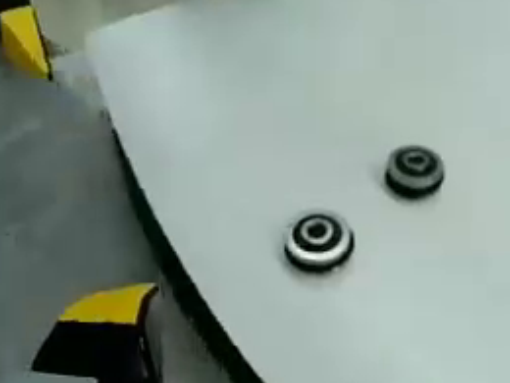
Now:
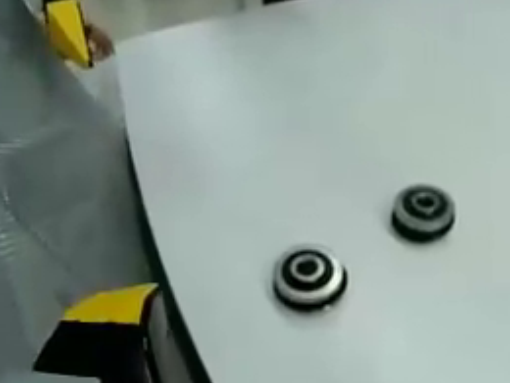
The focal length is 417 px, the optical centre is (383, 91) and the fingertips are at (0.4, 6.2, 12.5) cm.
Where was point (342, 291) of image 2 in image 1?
[350, 252]
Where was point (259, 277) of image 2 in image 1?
[271, 243]
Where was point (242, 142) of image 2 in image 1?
[229, 116]
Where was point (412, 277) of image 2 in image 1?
[411, 236]
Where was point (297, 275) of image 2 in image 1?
[308, 239]
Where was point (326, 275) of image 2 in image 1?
[335, 238]
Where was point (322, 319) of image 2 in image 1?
[333, 280]
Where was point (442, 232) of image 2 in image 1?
[433, 188]
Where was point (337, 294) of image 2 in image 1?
[346, 256]
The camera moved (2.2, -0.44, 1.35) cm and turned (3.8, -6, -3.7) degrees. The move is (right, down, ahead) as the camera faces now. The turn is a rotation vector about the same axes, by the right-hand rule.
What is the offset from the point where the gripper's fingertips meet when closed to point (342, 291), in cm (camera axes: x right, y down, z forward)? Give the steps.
In image 1: (350, 252)
Lens distortion: noticeable, but triangulation still works here
With the camera's turn undone = (350, 252) rotated by (-3.8, 6, 3.7) degrees = (382, 283)
Shift in x = 382 - 342 = 40 px
Pixels from centre = 382 - 383 = -1 px
Depth = (focal length * move right - pixels from centre * move ahead) / shift = (417 * 2.2 - (-1) * 1.35) / 40 = (917.4 - (-1.35)) / 40 = 918.75 / 40 = 23.0 cm
Right of the camera ≈ -2.5 cm
Down from the camera ≈ 12.1 cm
From the fingertips = (right, down, depth) - fingertips = (-2.5, 12.1, 23.0) - (0.4, 6.2, 12.5) = (-2.9, 5.9, 10.5) cm
Between the fingers? no
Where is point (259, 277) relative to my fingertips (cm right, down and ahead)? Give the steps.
In image 1: (271, 243)
Lens distortion: noticeable, but triangulation still works here
With the camera's turn undone = (271, 243) rotated by (-3.8, 6, 3.7) degrees = (304, 265)
Shift in x = 304 - 259 = 45 px
Pixels from centre = 304 - 383 = -79 px
Depth = (focal length * move right - pixels from centre * move ahead) / shift = (417 * 2.2 - (-79) * 1.35) / 45 = (917.4 - (-106.65)) / 45 = 1024.05 / 45 = 22.8 cm
Right of the camera ≈ -7.5 cm
Down from the camera ≈ 11.3 cm
From the fingertips = (right, down, depth) - fingertips = (-7.5, 11.3, 22.8) - (0.4, 6.2, 12.5) = (-7.9, 5.1, 10.3) cm
Between the fingers? no
